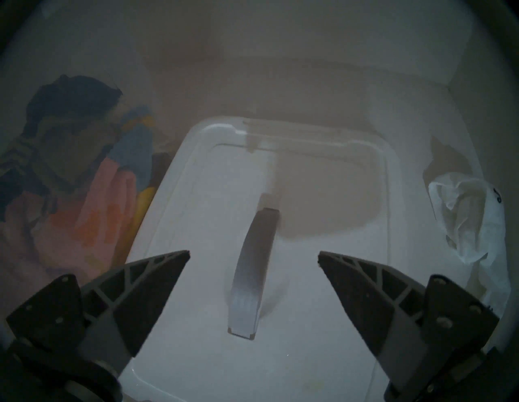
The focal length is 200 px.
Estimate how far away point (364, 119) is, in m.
0.28
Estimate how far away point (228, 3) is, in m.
0.28
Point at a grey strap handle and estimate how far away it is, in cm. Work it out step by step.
Position in the image: (252, 269)
Opposite edges: (235, 269), (266, 275)
Size in pixels = √((266 - 235)² + (275 - 269)²) = 32 px
Actual size ≈ 2.6 cm
Depth = focal length × actual size / size in pixels = 200 × 2.6 / 32 = 16.2 cm
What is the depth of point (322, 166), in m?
0.25
